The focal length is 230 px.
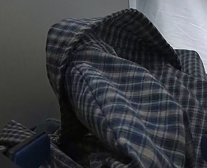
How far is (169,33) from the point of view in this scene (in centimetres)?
53.2

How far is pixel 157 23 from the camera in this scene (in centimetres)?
54.2

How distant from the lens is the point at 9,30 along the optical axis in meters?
0.38

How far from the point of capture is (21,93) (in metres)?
0.42

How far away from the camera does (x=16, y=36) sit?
388mm

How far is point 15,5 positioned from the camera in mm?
367

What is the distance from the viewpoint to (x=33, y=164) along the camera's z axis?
11.5 centimetres

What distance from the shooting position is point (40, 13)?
0.41 m

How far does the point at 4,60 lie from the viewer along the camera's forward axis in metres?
0.38
